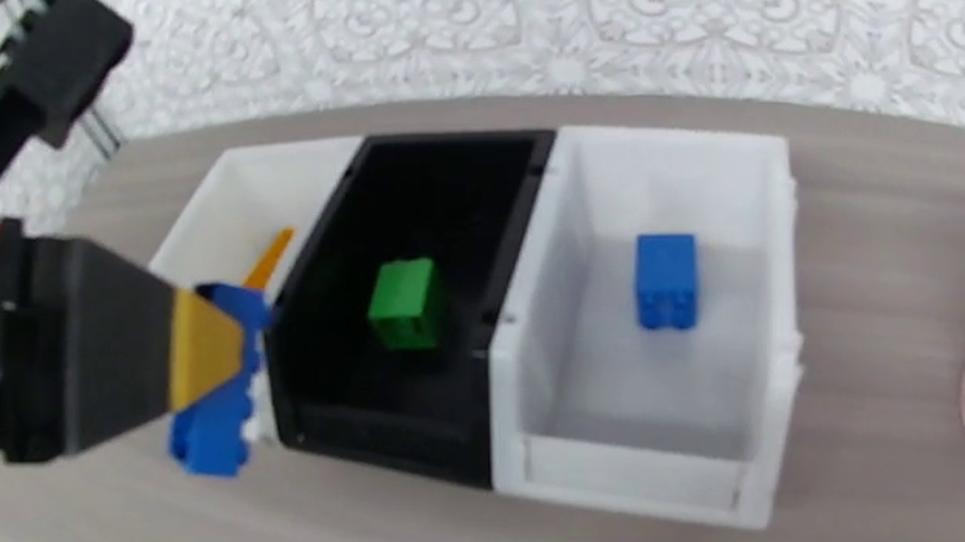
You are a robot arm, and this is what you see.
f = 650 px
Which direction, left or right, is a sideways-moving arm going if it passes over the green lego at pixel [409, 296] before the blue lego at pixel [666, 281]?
Right
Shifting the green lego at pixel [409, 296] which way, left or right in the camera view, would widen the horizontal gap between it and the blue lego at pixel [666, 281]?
Left
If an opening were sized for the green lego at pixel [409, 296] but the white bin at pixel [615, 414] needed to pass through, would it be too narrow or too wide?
Too narrow
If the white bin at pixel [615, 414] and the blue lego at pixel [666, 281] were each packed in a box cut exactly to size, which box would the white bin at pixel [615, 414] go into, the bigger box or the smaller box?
The bigger box
